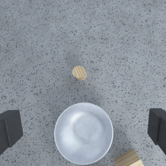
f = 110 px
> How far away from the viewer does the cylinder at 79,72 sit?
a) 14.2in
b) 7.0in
a)
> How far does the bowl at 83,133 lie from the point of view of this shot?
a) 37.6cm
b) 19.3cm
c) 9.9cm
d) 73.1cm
a)
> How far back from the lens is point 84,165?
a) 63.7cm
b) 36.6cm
b)
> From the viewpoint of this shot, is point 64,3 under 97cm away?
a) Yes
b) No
a)
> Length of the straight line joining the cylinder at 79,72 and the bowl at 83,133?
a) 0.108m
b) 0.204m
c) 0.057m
b)
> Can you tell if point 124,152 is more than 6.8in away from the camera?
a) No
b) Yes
b)
